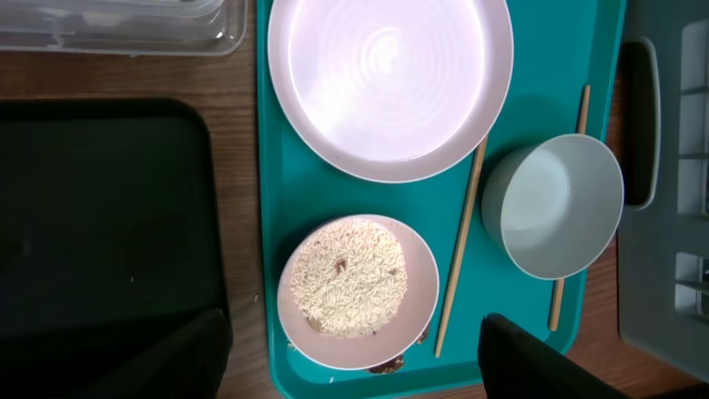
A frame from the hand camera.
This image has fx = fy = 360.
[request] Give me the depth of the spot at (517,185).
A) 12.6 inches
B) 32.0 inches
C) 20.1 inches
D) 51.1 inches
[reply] A
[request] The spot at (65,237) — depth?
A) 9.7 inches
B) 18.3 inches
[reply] A
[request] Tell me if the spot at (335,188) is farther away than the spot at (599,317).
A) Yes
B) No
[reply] B
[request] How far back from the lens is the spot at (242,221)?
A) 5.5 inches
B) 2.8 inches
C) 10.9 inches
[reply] C
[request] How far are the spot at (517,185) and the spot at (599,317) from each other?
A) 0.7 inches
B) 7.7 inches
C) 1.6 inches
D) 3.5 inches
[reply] B
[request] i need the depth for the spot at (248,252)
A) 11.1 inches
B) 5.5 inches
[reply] A
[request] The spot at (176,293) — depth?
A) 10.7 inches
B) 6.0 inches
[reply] A
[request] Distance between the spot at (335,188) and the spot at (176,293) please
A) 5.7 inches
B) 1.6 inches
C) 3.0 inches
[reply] A
